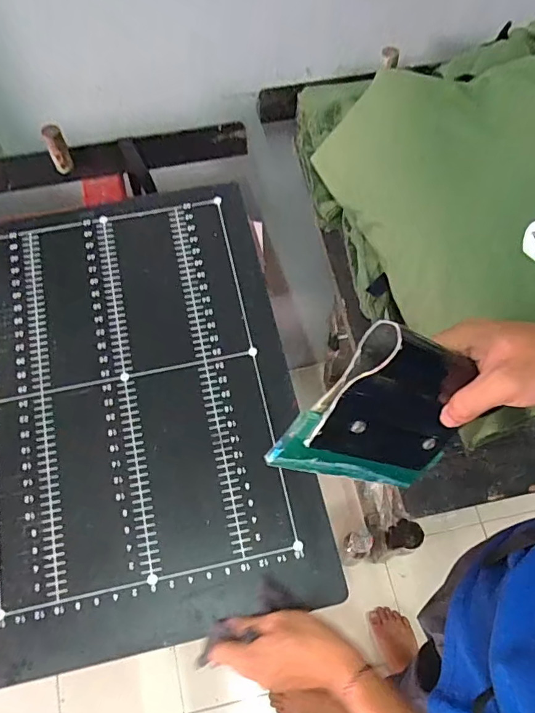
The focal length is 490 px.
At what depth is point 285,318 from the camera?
137.8 cm

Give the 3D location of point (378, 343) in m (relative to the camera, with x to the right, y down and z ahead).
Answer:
(0.073, -0.004, 0.326)

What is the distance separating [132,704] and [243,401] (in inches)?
41.22

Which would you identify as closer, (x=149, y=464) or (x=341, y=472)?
(x=341, y=472)

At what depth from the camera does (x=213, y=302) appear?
67.7cm

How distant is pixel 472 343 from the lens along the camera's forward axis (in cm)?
34.5

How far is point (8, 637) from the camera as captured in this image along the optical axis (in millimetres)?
458

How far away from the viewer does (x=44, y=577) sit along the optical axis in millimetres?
492

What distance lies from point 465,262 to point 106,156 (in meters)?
0.572

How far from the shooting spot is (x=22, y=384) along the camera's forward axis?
62.2 centimetres

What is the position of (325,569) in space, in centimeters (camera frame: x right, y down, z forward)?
(6.2, 22.9, 47.7)

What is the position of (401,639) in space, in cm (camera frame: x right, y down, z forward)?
(36.0, 75.9, 114.5)

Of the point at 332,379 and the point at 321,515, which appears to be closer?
the point at 321,515

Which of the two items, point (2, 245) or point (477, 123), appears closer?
point (477, 123)

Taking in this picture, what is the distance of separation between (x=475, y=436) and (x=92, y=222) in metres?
0.600

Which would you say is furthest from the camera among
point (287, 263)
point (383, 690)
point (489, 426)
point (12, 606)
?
point (287, 263)

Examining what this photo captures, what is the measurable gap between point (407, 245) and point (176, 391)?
30.9 centimetres

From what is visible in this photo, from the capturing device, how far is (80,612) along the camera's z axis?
47.0cm

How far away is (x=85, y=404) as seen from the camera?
0.607 metres

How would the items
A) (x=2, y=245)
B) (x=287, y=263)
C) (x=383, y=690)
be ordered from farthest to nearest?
(x=287, y=263) > (x=2, y=245) > (x=383, y=690)

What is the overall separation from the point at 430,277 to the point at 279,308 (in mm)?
855

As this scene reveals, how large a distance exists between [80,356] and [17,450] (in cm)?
13.9

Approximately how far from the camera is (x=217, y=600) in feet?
1.537
